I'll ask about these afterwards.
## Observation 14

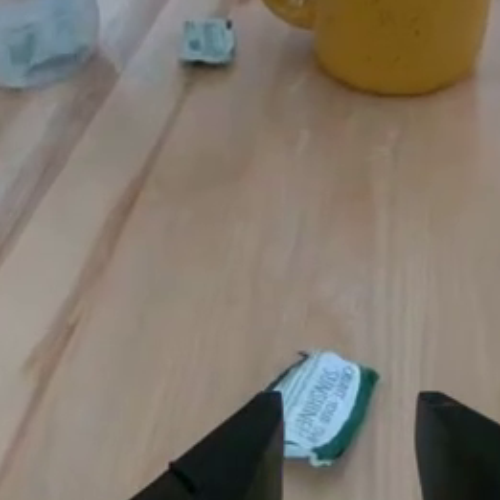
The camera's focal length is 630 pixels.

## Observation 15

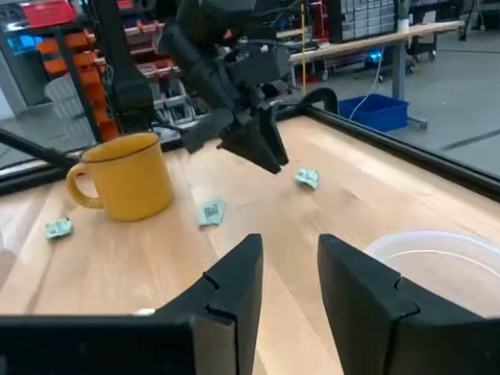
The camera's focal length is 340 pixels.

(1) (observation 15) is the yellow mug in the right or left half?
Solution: left
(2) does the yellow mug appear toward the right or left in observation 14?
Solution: right
